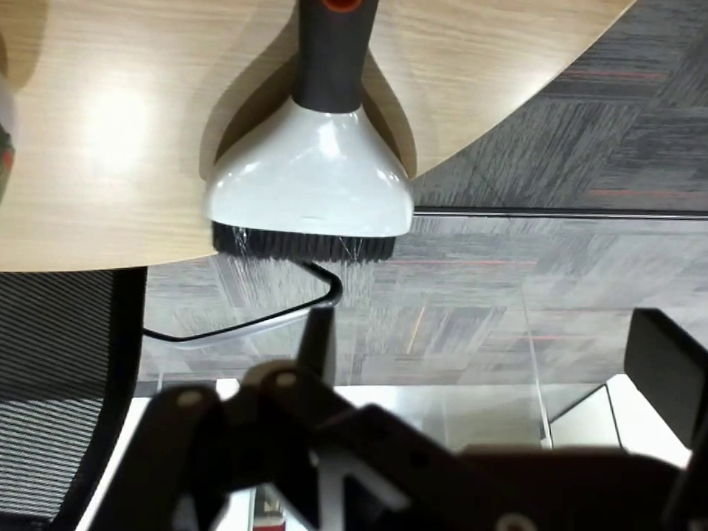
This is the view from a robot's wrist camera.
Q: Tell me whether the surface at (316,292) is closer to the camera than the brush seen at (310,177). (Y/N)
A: N
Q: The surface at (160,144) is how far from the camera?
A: 0.352 m
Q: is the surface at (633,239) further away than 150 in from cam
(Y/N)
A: N
